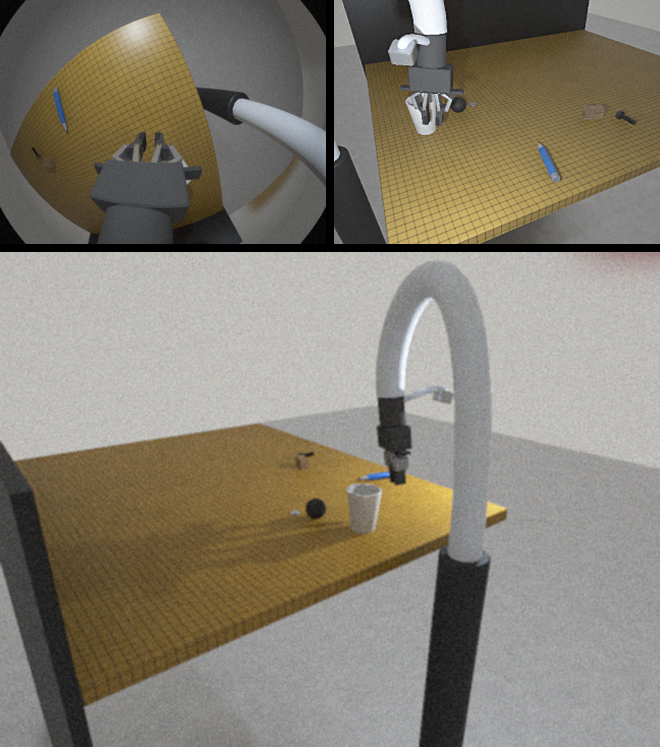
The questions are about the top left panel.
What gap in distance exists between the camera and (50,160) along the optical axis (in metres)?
0.242

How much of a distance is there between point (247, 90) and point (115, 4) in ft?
6.766

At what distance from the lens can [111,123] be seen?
246 millimetres

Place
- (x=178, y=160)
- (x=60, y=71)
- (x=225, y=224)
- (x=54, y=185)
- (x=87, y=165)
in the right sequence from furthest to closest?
(x=225, y=224) → (x=54, y=185) → (x=87, y=165) → (x=60, y=71) → (x=178, y=160)

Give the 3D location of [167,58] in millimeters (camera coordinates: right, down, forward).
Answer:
(9, -135, 216)

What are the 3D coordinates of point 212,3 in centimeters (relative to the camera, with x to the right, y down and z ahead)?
(65.4, -157.7, 82.2)

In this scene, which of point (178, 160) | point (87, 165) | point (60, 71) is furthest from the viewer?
point (87, 165)

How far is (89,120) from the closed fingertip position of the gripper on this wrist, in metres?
0.171

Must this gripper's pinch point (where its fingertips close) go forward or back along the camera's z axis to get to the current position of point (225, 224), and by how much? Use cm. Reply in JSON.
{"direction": "forward", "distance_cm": 20.2}

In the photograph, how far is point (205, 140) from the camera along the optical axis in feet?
0.945

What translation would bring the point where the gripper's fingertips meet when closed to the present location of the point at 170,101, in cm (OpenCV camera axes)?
(3.5, -7.1, 6.3)

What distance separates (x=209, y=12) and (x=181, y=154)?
166.8 cm

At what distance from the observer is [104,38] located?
0.183m

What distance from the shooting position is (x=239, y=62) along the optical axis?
1123 millimetres

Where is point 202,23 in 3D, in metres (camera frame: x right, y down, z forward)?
(0.465, -1.154, 0.938)

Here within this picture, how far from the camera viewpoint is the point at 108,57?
19.9 cm

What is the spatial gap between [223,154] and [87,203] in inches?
68.70

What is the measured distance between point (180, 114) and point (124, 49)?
19.1 cm

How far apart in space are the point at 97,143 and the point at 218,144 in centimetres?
155.2

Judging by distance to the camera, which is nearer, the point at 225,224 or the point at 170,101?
the point at 170,101

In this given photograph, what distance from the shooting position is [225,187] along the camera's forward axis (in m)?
1.866

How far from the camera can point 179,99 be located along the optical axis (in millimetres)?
247

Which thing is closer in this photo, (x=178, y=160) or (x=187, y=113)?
(x=178, y=160)

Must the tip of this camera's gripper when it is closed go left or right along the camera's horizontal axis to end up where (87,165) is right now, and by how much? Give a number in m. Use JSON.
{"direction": "left", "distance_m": 0.210}

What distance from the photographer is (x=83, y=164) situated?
273 millimetres

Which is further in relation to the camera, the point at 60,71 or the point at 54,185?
the point at 54,185

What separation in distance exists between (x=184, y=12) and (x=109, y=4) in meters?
0.914
